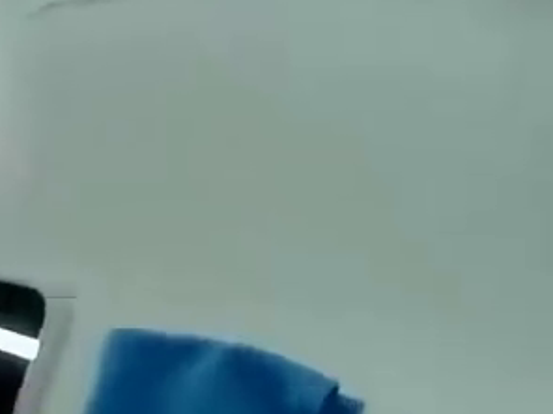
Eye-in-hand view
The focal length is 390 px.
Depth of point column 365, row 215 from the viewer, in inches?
Maybe 7.1 in.
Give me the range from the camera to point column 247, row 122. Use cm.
Around 21.9 cm.
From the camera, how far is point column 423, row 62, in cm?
Close to 27.4 cm.
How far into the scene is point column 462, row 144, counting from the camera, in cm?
It's roughly 21.7 cm from the lens.
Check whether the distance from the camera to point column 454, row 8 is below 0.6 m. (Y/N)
Y
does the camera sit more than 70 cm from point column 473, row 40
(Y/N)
N
